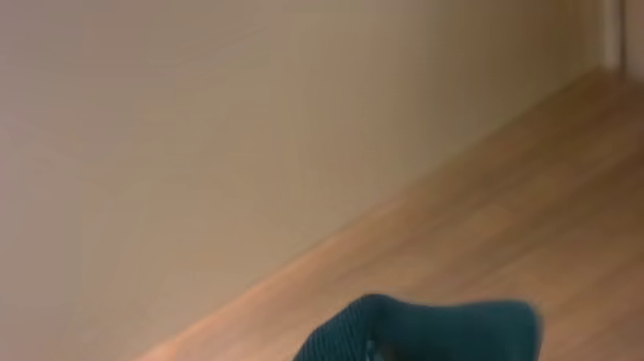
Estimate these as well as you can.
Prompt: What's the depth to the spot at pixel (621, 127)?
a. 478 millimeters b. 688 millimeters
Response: b

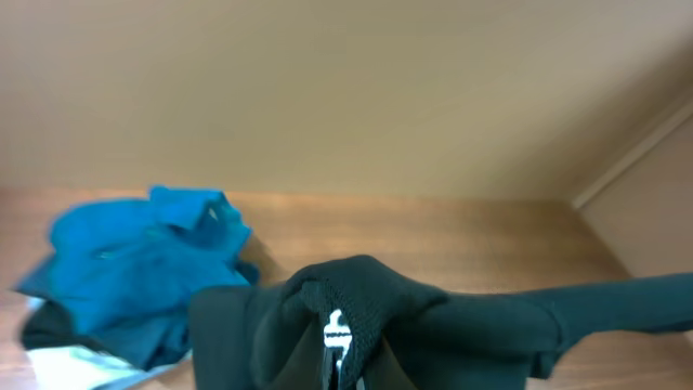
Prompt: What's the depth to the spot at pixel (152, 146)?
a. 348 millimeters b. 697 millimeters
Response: b

